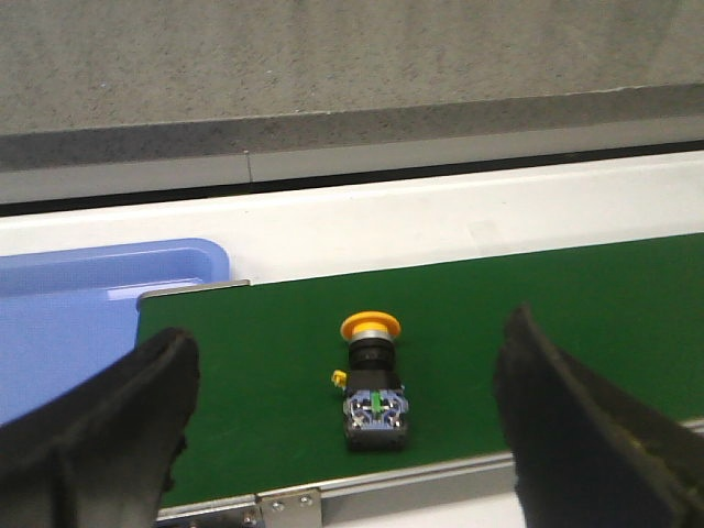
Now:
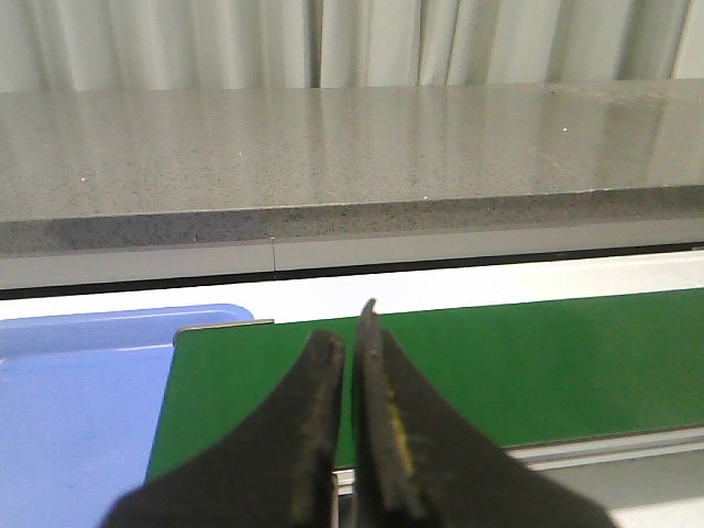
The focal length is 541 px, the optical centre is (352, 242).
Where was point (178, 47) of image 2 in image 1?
out of view
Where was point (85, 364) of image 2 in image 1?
[48, 310]
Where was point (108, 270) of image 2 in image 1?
[60, 186]
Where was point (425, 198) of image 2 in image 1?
[424, 102]
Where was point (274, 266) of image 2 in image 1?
[250, 178]
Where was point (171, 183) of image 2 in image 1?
[119, 76]
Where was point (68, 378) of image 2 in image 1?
[31, 329]
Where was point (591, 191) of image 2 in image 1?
[618, 90]
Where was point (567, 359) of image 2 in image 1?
[573, 334]
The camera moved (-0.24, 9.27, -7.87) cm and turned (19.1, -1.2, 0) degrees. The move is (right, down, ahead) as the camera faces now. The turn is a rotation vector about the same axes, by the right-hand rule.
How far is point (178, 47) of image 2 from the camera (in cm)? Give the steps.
Same point in image 1: out of view, so can't triangulate
Estimated depth ≈ 101.2 cm
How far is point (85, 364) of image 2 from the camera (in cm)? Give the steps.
Same point in image 1: (48, 310)
Lens distortion: small
With the camera's turn undone = (48, 310) rotated by (-19.1, 1.2, 0) degrees = (32, 507)
Disparity in y = 507 − 364 = 143 px
Pixels from centre = 507 − 242 = 265 px
Depth = (focal length × move down − pixels from centre × move ahead) ÷ disparity = (541 × 9.27 − 265 × (-7.87)) ÷ 143 = (5015.07 − (-2085.55)) ÷ 143 = 7100.62 ÷ 143 = 49.7 cm
